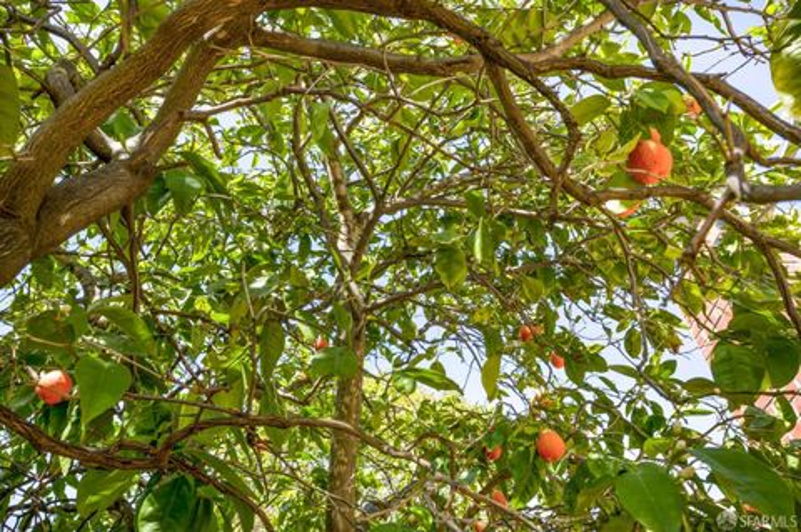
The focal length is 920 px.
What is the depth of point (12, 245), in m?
1.069
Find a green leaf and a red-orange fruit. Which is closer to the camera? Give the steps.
Green leaf: at (750, 479), depth ≈ 91.0 cm
Red-orange fruit: at (649, 160), depth ≈ 127.1 cm
Depths: 91.0 < 127.1
Answer: green leaf
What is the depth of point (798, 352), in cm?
117.7
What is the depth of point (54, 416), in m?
1.327
